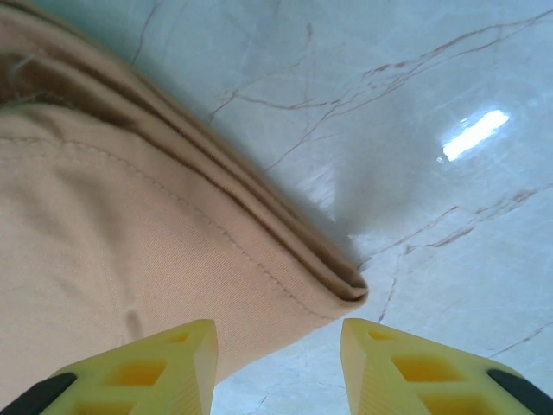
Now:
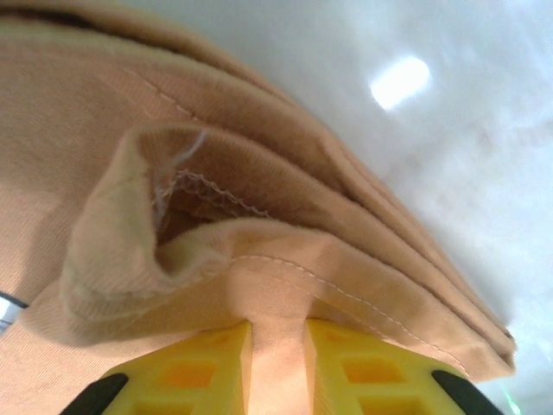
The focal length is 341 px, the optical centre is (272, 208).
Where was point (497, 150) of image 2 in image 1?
[420, 253]
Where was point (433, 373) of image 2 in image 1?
on the gripper
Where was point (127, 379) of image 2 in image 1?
on the gripper
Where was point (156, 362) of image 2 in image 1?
on the gripper
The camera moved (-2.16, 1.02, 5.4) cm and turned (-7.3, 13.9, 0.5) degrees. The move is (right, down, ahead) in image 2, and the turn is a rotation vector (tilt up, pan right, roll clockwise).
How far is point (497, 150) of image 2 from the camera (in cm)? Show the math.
Same point in image 1: (420, 253)
Lens distortion: small
With the camera's turn undone = (420, 253) rotated by (7.3, -13.9, -0.5) degrees = (329, 207)
Disparity in x = 329 - 497 = -168 px
Pixels from centre = 329 - 272 = 57 px
Depth = (focal length * move right - pixels from centre * move ahead) / disparity = (341 * (-2.16) - 57 * 5.4) / (-168) = (-736.56 - 307.8) / (-168) = -1044.36 / (-168) = 6.2 cm
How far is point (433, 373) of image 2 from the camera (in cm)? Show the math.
Same point in image 1: it moves with the camera, so can't triangulate
Estimated depth ≈ 6.2 cm
